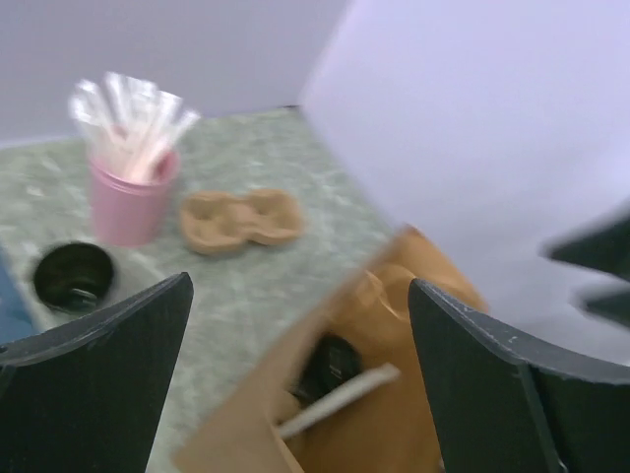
Prompt: the black coffee cup at column 73, row 276 less than 69 cm from the end effector fingertips
A. Yes B. No
Response: A. Yes

